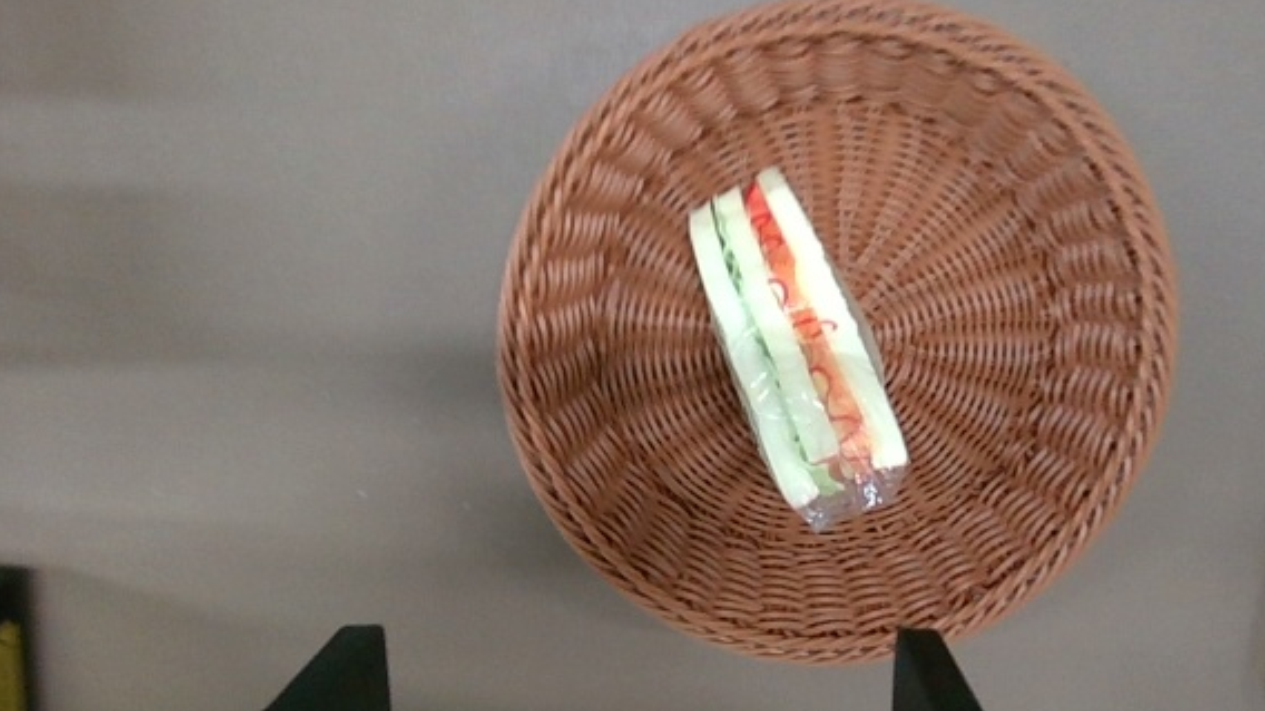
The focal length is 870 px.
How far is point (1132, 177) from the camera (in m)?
0.358
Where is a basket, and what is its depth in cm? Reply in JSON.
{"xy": [981, 206], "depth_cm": 40.1}
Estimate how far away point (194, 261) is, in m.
0.416
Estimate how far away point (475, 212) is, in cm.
41.4
